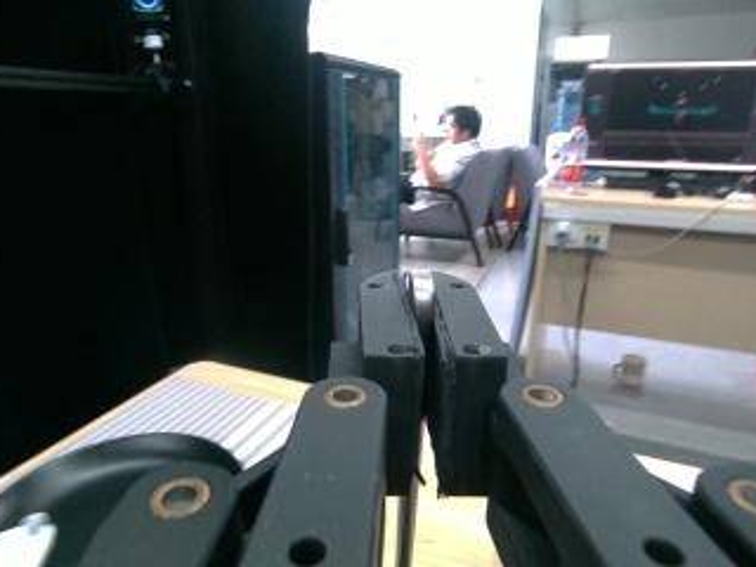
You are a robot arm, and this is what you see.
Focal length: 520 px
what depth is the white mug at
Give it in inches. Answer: 77.2
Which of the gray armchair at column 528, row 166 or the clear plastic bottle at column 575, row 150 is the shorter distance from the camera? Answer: clear plastic bottle
